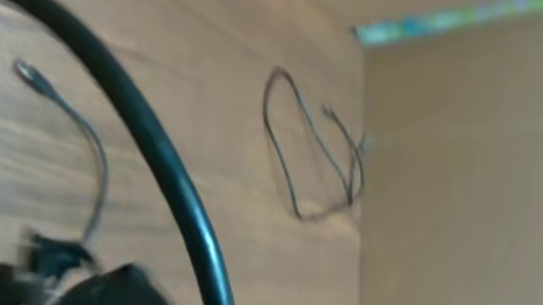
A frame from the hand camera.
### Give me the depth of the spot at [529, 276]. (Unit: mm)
~903 millimetres

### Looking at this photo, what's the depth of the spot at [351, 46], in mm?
~1096 millimetres

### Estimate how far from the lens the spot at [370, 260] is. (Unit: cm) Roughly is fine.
~104 centimetres

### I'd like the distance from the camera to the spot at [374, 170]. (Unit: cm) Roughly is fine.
~108 centimetres

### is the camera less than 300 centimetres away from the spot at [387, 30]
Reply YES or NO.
YES

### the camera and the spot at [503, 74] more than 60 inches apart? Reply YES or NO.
NO

